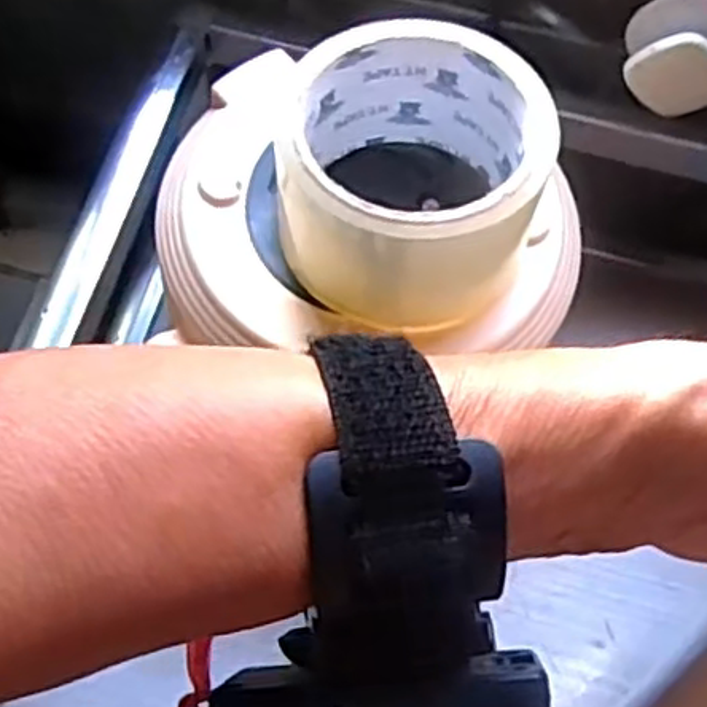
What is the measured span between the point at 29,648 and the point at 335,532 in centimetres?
5.4

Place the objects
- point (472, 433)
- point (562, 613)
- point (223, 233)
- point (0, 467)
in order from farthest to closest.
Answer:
point (562, 613) > point (223, 233) > point (472, 433) > point (0, 467)

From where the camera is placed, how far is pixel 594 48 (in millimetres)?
449

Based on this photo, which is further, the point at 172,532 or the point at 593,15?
the point at 593,15

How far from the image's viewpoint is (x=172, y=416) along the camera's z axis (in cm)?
16.8

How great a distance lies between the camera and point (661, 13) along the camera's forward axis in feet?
1.324

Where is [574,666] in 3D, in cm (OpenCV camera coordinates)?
(9.7, 13.8, 43.6)

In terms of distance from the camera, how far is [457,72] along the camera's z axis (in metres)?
0.356

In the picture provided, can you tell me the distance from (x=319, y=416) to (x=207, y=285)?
0.191m

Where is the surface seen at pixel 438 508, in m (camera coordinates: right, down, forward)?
(0.015, 0.027, 0.174)

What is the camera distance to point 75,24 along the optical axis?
514 millimetres

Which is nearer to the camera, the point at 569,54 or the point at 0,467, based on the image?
the point at 0,467

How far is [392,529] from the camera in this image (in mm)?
171

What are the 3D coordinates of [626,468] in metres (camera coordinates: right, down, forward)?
(0.052, 0.022, 0.190)

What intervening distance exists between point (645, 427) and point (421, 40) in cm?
20.5

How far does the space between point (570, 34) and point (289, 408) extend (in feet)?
1.089

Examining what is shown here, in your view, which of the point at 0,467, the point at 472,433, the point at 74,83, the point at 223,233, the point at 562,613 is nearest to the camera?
the point at 0,467

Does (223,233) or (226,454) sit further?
(223,233)

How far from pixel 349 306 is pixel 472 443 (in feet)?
0.593

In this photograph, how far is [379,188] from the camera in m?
0.393

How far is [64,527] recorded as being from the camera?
0.158m

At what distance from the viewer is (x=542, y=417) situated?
0.186 meters

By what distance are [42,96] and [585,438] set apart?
45.0 centimetres
